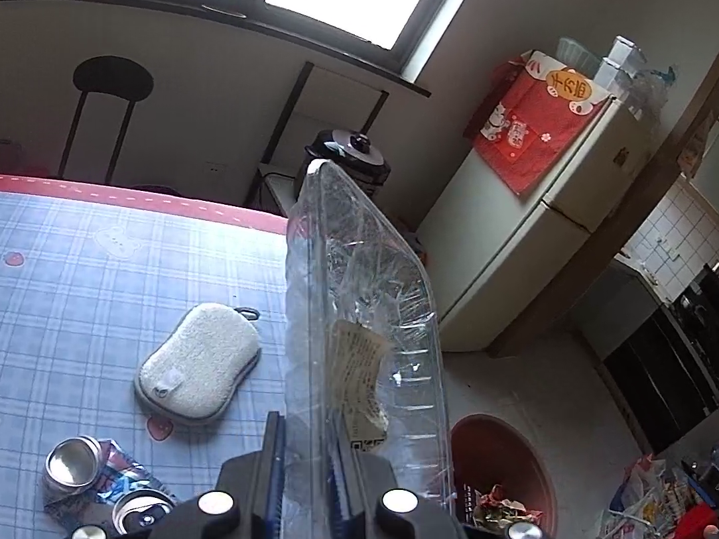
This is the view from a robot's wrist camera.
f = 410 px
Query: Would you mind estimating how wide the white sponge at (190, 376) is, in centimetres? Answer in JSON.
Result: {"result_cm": 8.6}
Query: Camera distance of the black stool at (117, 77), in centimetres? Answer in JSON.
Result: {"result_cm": 87.4}
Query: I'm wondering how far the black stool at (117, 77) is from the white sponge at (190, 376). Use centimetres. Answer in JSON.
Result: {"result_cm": 96.3}
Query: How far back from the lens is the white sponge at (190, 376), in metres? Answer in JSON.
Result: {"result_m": 0.376}
